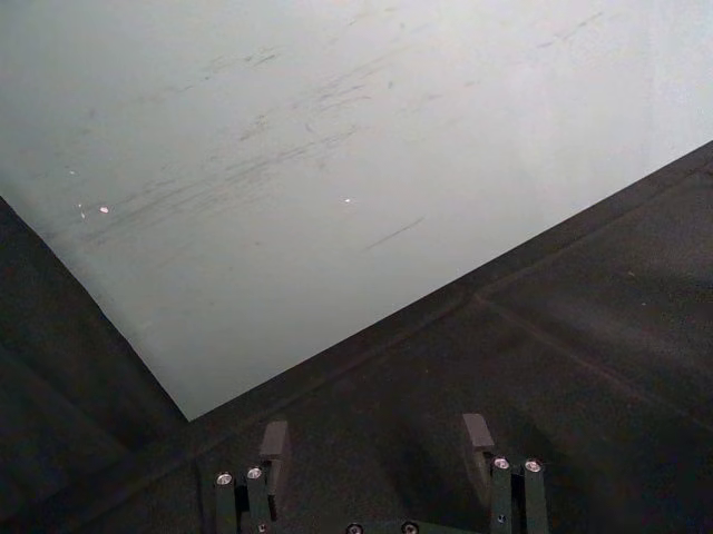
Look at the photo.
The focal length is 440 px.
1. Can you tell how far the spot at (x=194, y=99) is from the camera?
60.4 cm
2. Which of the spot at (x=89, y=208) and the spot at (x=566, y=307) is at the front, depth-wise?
the spot at (x=566, y=307)
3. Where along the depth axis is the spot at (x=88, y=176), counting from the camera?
59.2 cm
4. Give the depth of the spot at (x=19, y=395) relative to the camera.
53.1 cm
